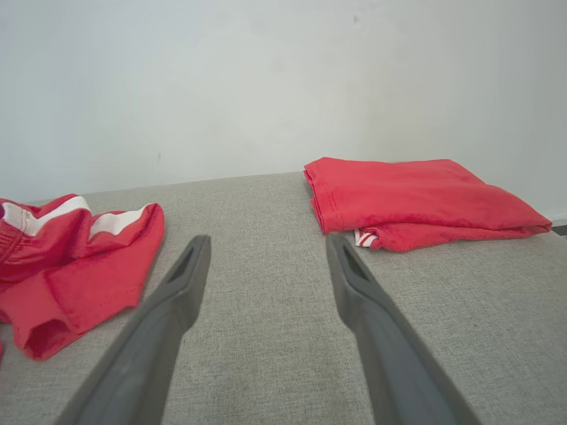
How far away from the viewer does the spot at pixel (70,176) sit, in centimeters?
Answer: Around 55.7cm.
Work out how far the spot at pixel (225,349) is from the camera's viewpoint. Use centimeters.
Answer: Depth: 18.0cm.
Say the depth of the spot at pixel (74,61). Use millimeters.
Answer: Looks like 478mm.
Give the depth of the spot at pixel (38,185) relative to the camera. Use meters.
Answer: Estimated at 0.556m.
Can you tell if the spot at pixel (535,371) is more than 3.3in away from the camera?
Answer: yes
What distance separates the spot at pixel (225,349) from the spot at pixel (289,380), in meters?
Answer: That's roughly 0.046m.
